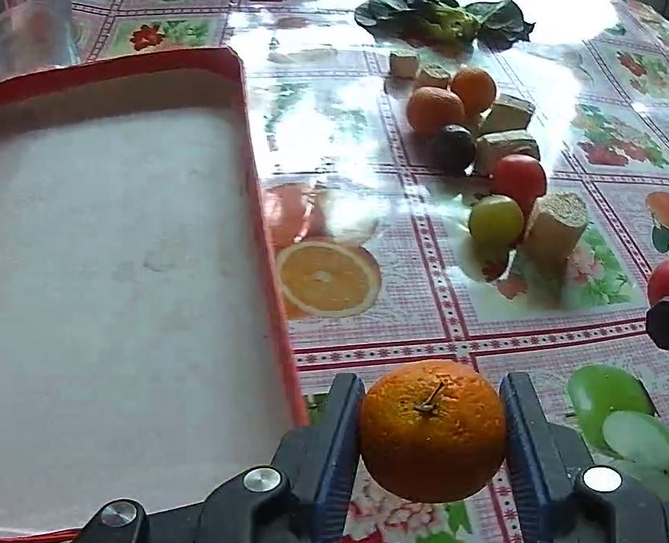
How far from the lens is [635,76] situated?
1.367 feet

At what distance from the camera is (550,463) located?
79 millimetres

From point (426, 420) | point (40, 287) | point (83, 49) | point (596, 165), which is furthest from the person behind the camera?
point (83, 49)

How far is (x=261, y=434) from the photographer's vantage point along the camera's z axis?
16.6 centimetres

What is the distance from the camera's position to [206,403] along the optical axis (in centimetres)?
17.3

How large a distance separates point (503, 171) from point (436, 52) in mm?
208

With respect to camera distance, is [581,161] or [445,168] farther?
[581,161]

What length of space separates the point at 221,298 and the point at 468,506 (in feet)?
0.421

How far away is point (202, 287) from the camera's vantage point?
209 millimetres

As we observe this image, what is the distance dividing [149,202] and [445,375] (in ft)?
0.642

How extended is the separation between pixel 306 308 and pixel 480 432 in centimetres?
11.9

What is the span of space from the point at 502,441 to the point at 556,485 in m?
0.025

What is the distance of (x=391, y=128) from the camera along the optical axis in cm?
30.7

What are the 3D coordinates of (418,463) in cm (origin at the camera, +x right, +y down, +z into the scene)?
(1.6, 4.1, 9.7)

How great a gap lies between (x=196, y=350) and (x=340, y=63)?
10.70 inches

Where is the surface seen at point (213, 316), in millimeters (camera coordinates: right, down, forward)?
(-51, 18, 200)

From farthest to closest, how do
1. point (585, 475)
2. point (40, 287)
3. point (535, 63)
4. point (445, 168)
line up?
1. point (535, 63)
2. point (445, 168)
3. point (40, 287)
4. point (585, 475)

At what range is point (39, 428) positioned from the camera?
0.158 m

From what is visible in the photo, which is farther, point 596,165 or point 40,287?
point 596,165

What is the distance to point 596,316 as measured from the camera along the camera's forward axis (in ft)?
0.688

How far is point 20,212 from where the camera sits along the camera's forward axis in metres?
0.235

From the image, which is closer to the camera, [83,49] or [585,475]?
[585,475]

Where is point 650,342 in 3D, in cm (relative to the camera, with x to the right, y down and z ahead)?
(15.0, 3.6, 19.9)
